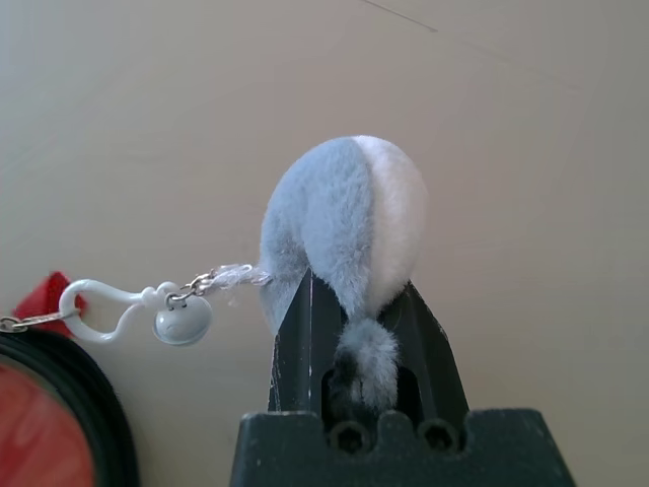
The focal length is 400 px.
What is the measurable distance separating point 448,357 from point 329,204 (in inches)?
1.82

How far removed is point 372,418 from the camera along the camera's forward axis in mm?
78

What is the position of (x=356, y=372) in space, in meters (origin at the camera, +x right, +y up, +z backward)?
(0.008, -0.027, -0.083)

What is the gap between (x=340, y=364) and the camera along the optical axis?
84mm

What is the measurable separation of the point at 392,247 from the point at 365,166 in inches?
0.88

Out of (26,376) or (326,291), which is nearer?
(326,291)

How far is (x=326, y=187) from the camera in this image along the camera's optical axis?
0.106 m

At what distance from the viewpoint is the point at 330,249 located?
9.9cm

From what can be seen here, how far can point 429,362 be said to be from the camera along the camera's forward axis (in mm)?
82

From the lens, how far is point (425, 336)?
8.8 cm

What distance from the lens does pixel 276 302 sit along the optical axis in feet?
0.411

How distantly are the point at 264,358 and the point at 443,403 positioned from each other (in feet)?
0.386

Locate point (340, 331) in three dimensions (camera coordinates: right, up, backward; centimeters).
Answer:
(0.5, -1.9, -8.9)

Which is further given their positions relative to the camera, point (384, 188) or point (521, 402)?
point (521, 402)

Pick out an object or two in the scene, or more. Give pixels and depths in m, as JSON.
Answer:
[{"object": "grey-white pom-pom", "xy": [345, 224], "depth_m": 0.097}]

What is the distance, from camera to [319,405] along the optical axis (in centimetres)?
7.4

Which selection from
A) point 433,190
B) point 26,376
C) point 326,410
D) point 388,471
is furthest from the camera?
point 433,190

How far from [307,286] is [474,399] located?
0.394 feet
